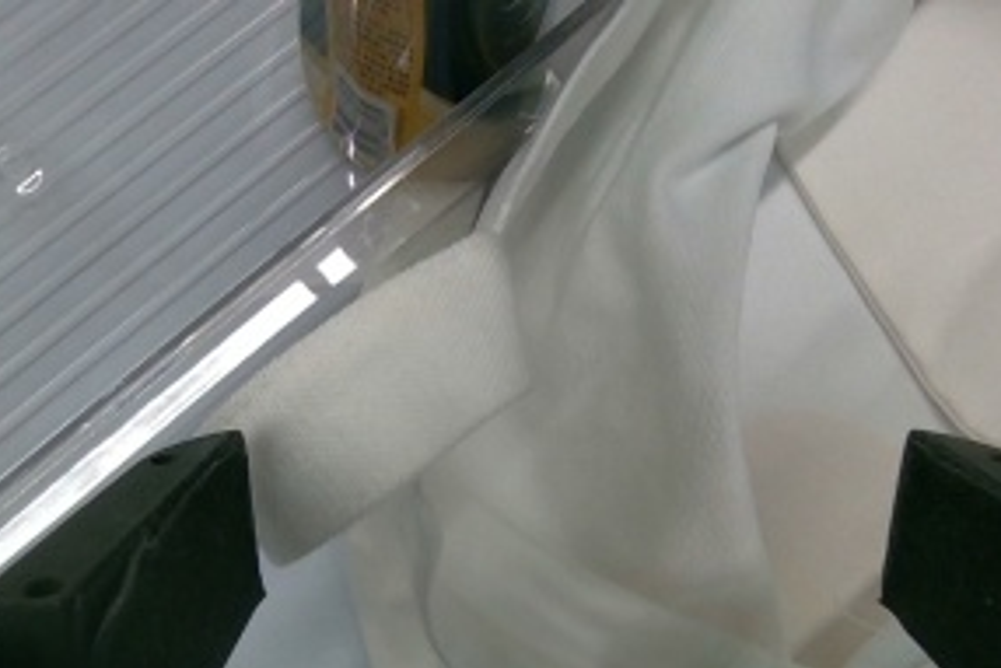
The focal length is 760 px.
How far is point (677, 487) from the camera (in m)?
0.156
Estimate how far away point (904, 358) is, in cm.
22.7
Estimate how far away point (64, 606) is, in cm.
6.0
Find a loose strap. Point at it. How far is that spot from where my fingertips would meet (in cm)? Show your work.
Where the fingertips would meet: at (558, 470), depth ≈ 11.4 cm
Loose strap: at (372, 393), depth ≈ 10.1 cm
Ahead = object depth - fingertip depth = 10.1 - 11.4 = -1.3 cm
Right of the fingertips ≈ -2.6 cm
Down from the fingertips ≈ -1.1 cm
Straight-line distance = √(ahead² + right² + down²) = √((-1.3)² + (-2.6)² + (-1.1)²) = 3.1 cm
